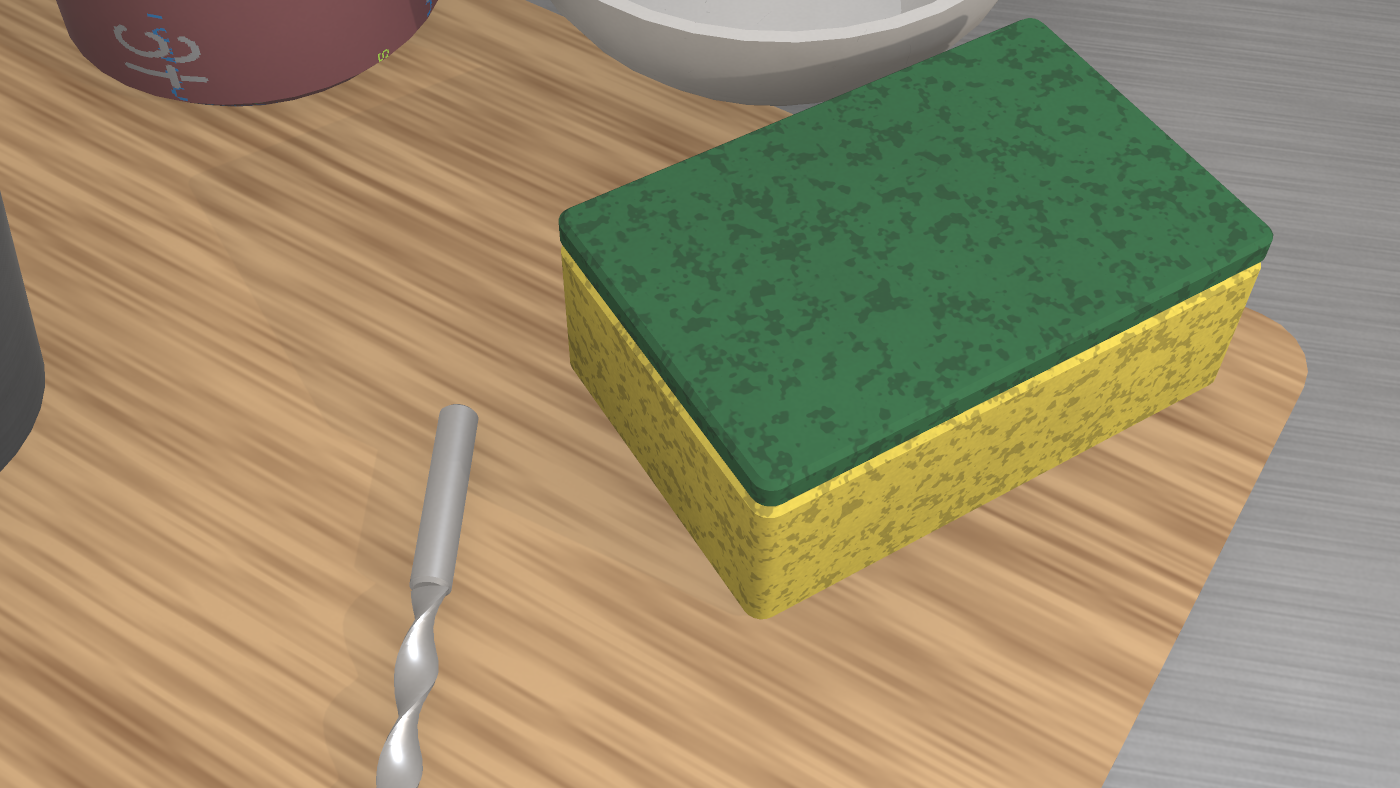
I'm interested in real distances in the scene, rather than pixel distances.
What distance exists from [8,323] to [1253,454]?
0.690 feet

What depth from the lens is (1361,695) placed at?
26.0cm

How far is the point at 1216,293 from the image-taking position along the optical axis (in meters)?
0.27

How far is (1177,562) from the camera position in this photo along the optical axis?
273mm

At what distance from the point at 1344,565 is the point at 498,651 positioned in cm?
14.0

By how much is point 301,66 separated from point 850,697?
167mm

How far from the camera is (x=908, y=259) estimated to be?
261mm

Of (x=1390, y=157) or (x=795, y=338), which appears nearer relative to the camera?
(x=795, y=338)

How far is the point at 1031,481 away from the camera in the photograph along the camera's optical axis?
0.28 meters

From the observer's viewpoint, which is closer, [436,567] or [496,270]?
[436,567]

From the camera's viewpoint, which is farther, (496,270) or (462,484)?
(496,270)

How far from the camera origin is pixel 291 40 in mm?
321

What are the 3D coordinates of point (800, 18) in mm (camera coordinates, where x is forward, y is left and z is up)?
(351, -21, 80)

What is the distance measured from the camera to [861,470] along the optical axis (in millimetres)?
245

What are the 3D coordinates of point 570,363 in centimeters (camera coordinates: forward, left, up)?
(29.5, 2.3, 0.5)

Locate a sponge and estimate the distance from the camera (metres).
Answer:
(901,305), 0.255 metres

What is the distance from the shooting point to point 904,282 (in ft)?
0.85
